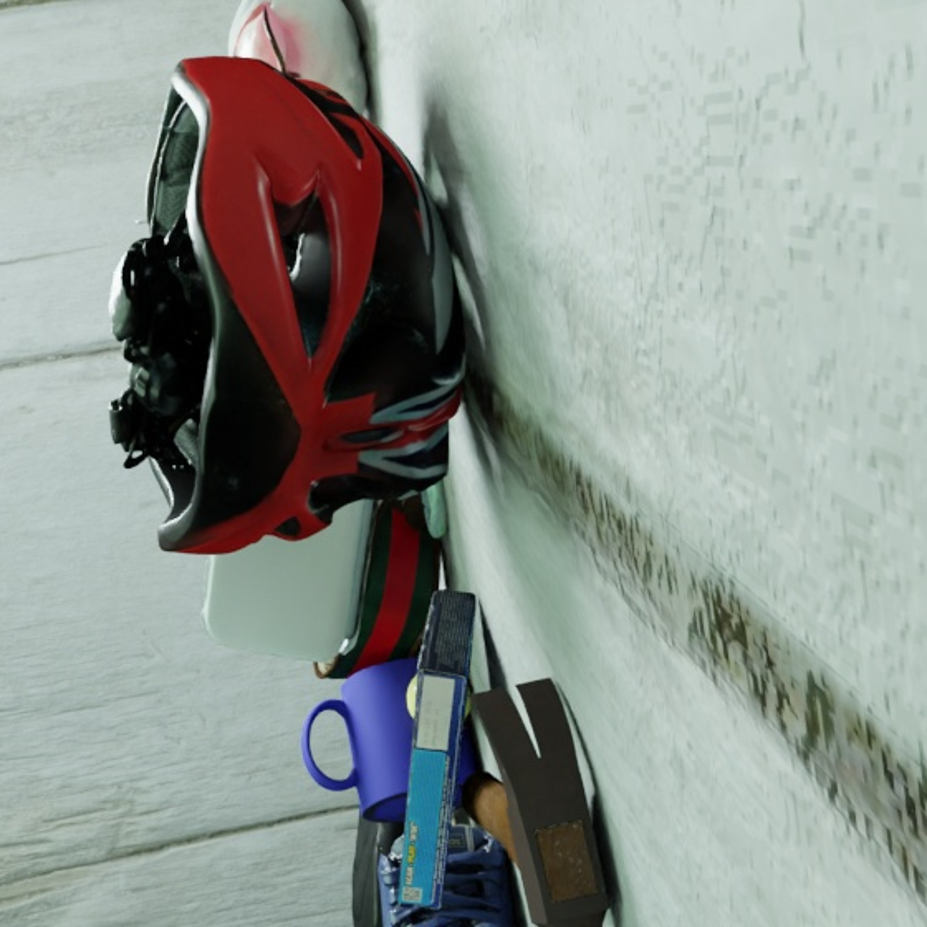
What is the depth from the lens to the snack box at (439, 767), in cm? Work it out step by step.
Edges: (451, 590), (415, 908)
True span across the view: about 17.1 cm
Apparent span = sqrt((451 - 415)^2 + (908 - 590)^2) = 320 px
Focal length: about 1520 px
Distance from the camera = focal length * true span / apparent span = 1520 * 17.1 / 320 = 81.2 cm
